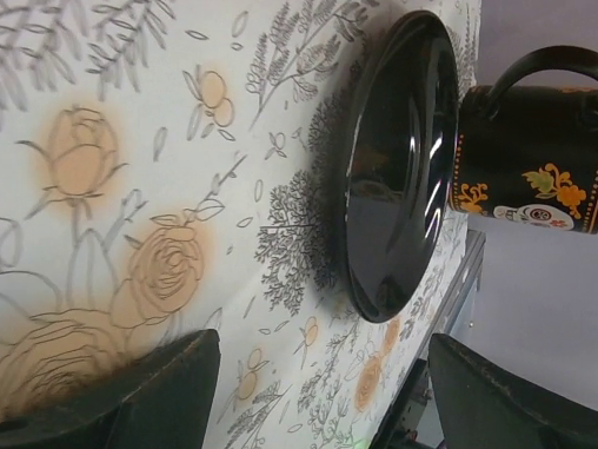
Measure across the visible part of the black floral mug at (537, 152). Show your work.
Physical size ≈ 12.3 cm
Edge pixels: (525, 222), (557, 46)
Size in pixels = √((557 − 525)² + (222 − 46)²) = 179 px
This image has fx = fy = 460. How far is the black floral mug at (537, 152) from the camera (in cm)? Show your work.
Depth = focal length × physical size / size in pixels = 460 × 12.3 / 179 = 31.6 cm
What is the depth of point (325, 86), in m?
0.179
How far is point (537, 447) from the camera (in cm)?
7.4
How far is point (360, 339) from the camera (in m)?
0.276
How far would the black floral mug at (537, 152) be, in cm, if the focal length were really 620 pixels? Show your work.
Depth = focal length × physical size / size in pixels = 620 × 12.3 / 179 = 42.6 cm
